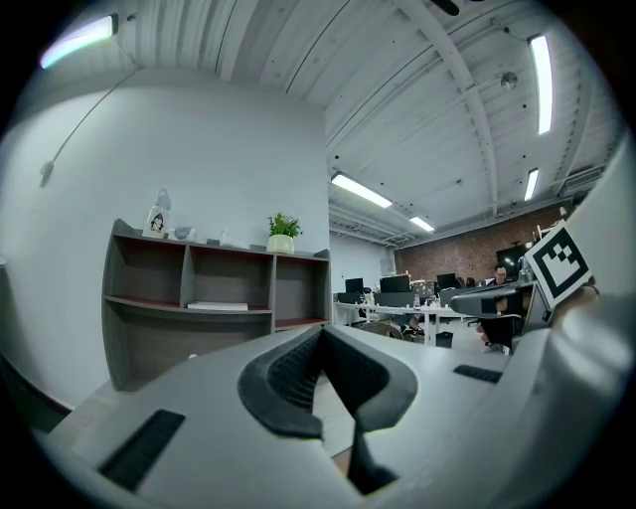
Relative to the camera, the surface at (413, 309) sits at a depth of 201 centimeters.
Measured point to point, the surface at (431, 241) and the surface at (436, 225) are 67 centimeters apart.
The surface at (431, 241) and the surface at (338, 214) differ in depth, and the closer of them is the surface at (338, 214).
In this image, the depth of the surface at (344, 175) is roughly 173 centimeters.
